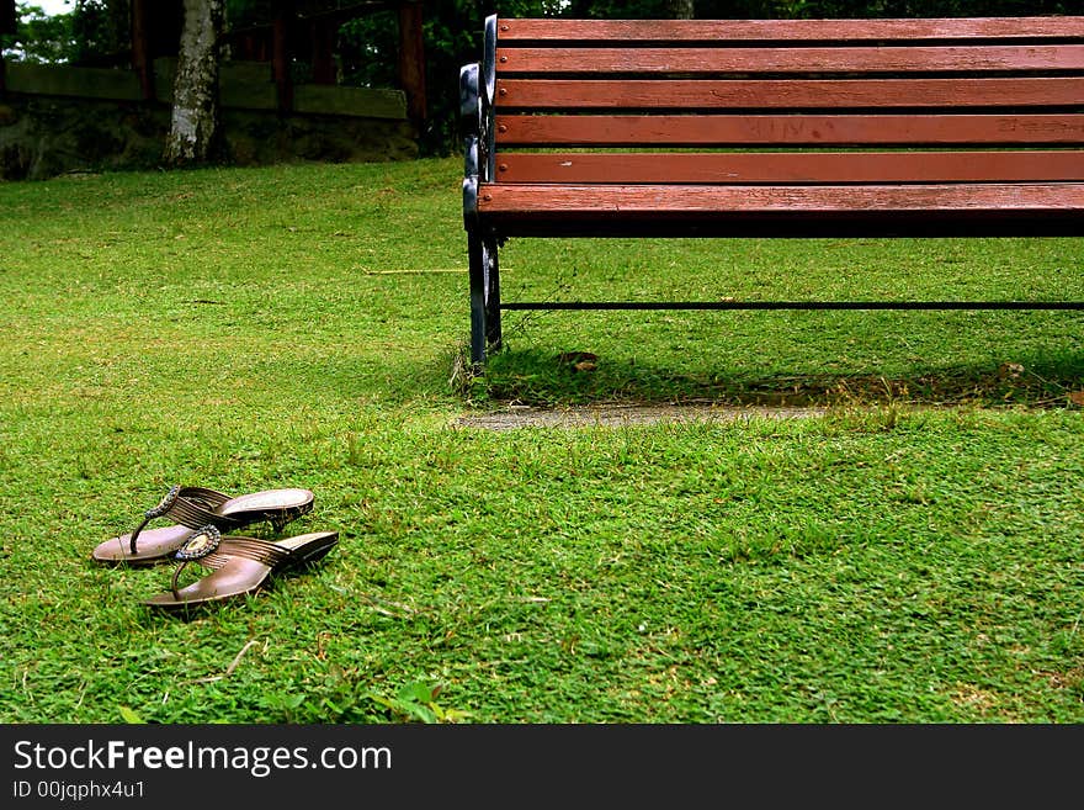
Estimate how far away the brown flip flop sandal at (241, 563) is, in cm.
236.1
